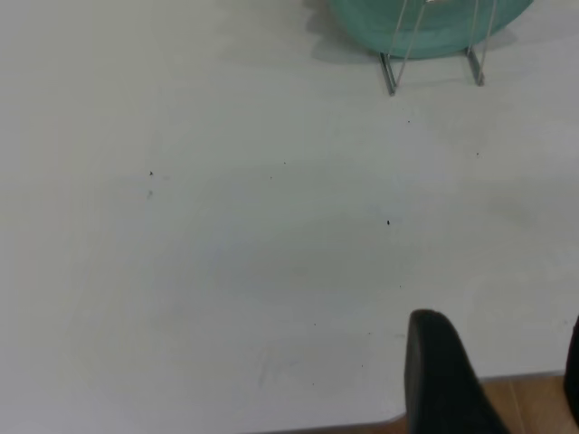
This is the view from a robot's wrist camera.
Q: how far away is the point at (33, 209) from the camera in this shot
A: About 47.0 cm
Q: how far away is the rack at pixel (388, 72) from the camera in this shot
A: About 50.1 cm
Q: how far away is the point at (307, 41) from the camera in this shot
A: About 53.7 cm
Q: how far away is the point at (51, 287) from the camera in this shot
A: About 42.9 cm
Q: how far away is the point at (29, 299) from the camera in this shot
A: About 42.5 cm
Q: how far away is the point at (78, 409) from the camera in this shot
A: About 37.5 cm
